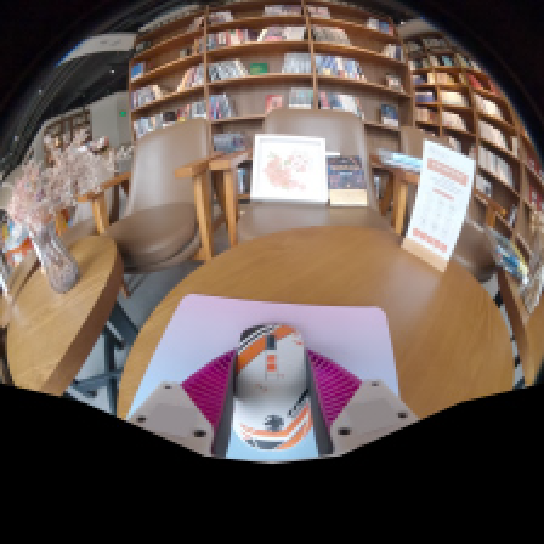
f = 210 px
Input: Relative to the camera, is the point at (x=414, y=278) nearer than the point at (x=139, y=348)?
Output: no
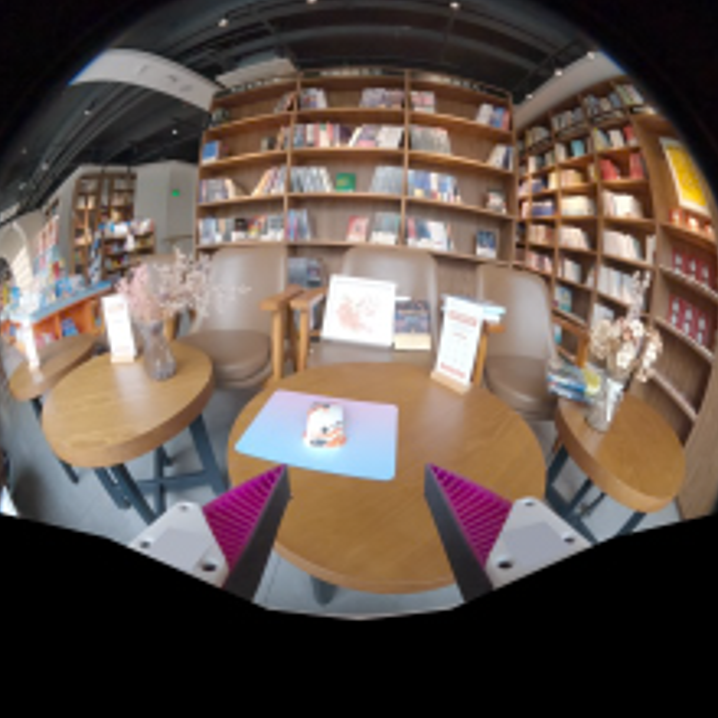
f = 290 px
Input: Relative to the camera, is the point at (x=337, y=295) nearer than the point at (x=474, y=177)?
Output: yes
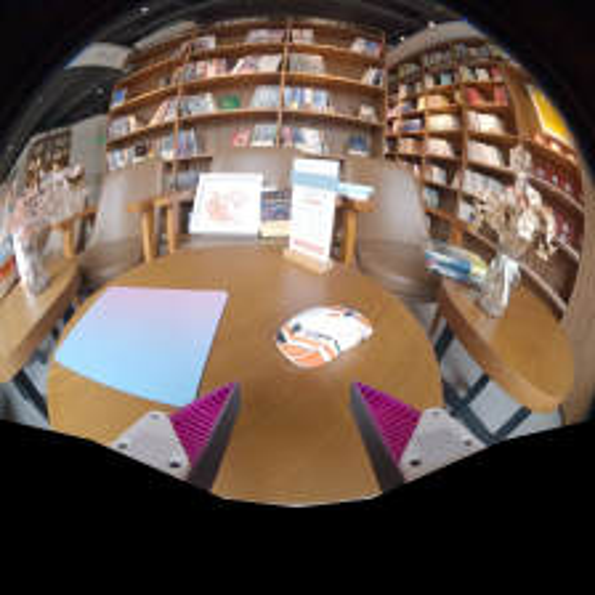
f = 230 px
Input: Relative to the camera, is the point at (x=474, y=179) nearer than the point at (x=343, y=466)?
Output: no
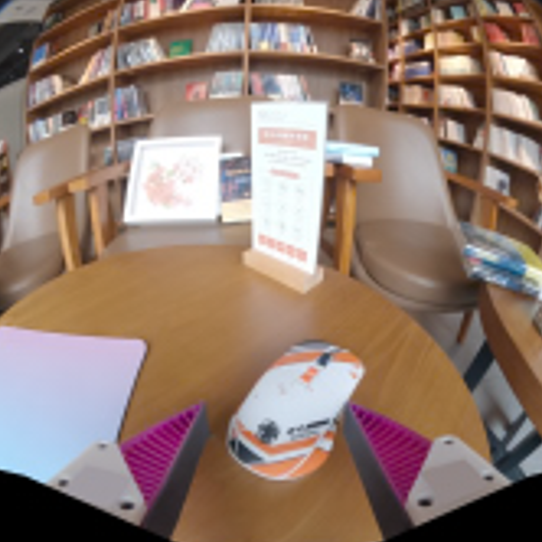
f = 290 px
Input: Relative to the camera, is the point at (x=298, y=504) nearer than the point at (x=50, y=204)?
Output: yes
